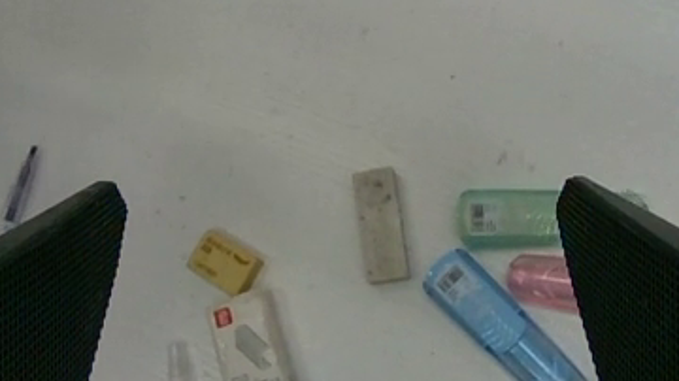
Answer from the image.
(1) What depth does the camera see the yellow eraser at pixel (225,257) at?
Solution: 14.6 inches.
(2) How far left/right must the TCP travel to sit in line with the blue capsule at pixel (504,329)?
Solution: 2.8 inches right.
(3) Determine if the pink capsule at pixel (538,280) is positioned left of the end effector.
Solution: No.
(4) how far left-right is the green capsule at pixel (506,215) relative to the hand
Solution: 2.9 inches right.
(5) What's the distance to the green capsule at pixel (506,215) from the camera position?
Solution: 13.4 inches.
(6) Is the white boxed eraser at pixel (251,349) on the left or right of the gripper as seen in the photo?
Solution: Left.
